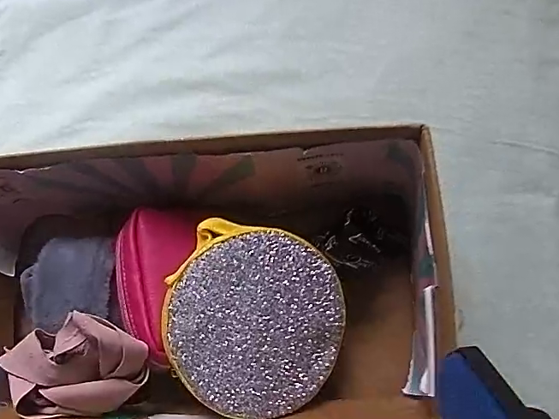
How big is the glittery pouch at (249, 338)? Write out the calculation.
Real size ≈ 10.7 cm
Edge pixels: (235, 418), (269, 228)
Size in the image = √((269 - 235)² + (418 - 228)²) = 193 px
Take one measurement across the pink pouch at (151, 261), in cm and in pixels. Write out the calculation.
Real size ≈ 8.1 cm
Edge pixels: (133, 336), (164, 209)
Size in the image = √((164 - 133)² + (336 - 209)²) = 131 px
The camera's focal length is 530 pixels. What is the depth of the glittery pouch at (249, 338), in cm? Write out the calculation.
Depth = focal length × real size / size in the image = 530 × 10.7 / 193 = 29.4 cm
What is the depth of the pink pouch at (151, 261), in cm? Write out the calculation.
Depth = focal length × real size / size in the image = 530 × 8.1 / 131 = 32.8 cm
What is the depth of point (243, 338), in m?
0.278
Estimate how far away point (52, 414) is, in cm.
28.9
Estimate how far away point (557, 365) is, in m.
0.277
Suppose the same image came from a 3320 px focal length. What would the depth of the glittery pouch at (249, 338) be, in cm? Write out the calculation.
Depth = focal length × real size / size in the image = 3320 × 10.7 / 193 = 184.1 cm
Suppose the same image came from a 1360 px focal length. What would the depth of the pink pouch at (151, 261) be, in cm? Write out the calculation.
Depth = focal length × real size / size in the image = 1360 × 8.1 / 131 = 84.1 cm
